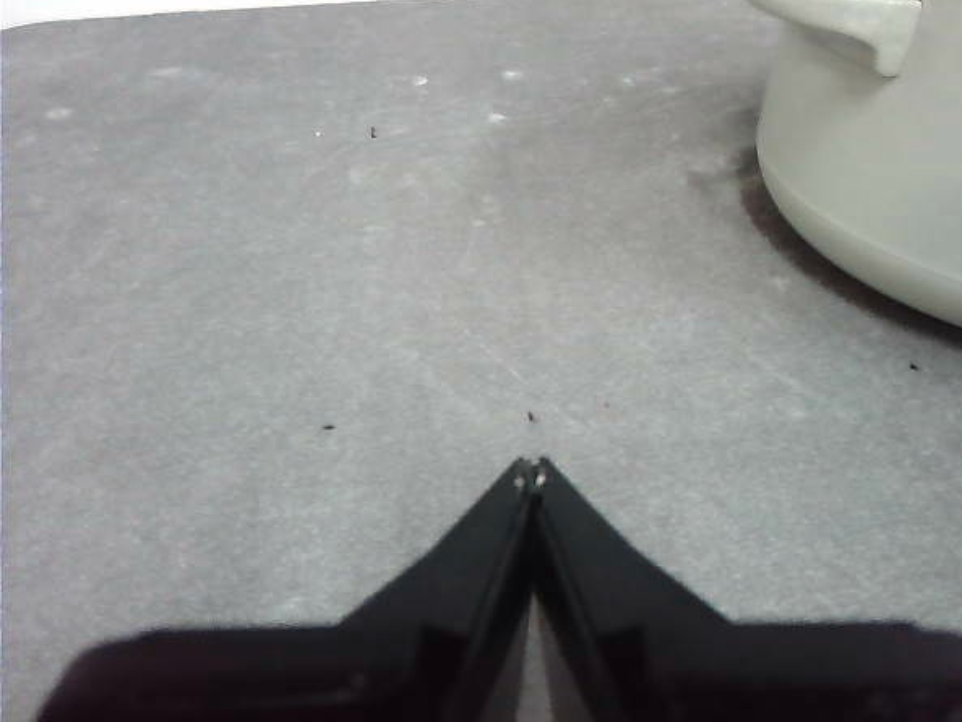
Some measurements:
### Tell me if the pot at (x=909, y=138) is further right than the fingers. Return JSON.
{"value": true}

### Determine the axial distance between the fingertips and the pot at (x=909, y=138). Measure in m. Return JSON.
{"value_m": 0.145}

